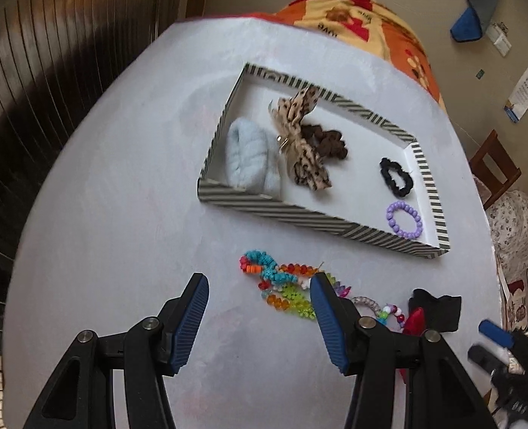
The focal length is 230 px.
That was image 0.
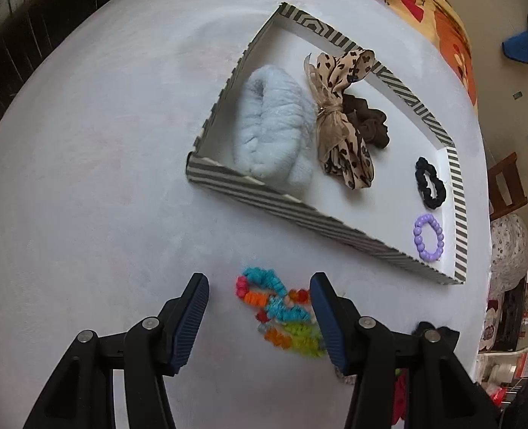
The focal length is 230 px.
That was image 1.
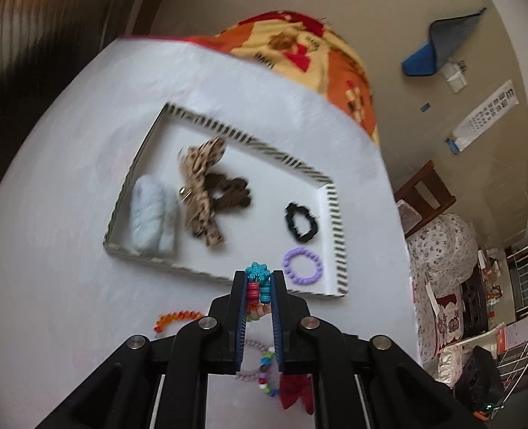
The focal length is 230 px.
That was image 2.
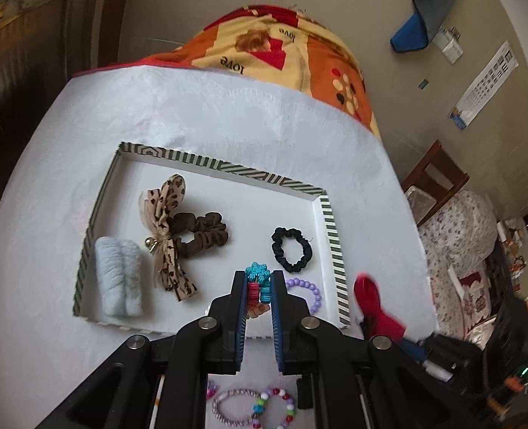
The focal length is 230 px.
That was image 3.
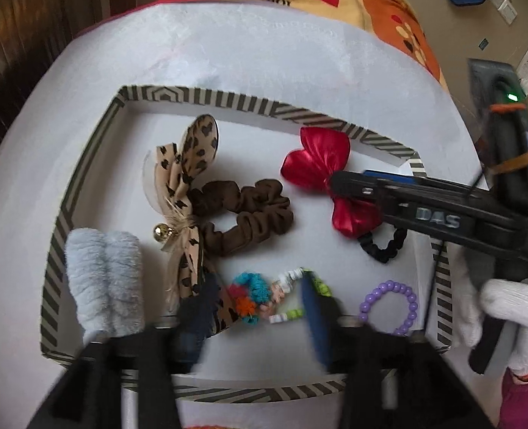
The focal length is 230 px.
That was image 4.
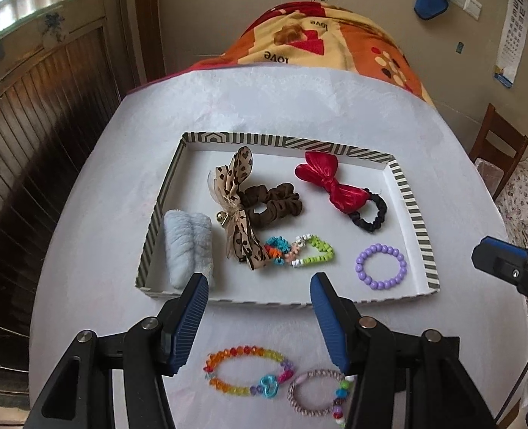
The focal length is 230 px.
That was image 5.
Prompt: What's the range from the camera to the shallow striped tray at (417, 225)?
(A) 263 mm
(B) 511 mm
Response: (A) 263 mm

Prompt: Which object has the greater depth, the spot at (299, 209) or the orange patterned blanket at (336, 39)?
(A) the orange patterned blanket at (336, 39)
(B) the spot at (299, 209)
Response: (A) the orange patterned blanket at (336, 39)

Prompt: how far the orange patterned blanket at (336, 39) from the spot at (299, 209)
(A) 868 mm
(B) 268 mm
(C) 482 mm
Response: (C) 482 mm

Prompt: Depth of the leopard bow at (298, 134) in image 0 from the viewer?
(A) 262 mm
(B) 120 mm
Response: (A) 262 mm

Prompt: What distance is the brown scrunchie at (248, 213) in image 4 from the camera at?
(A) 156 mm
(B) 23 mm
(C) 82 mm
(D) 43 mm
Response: (A) 156 mm

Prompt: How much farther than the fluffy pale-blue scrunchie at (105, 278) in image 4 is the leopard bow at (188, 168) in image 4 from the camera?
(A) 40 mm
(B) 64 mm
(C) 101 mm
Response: (A) 40 mm

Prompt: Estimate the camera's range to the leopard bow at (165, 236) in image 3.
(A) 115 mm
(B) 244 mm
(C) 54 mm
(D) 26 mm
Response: (B) 244 mm

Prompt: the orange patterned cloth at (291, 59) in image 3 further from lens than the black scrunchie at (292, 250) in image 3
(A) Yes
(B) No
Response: (A) Yes

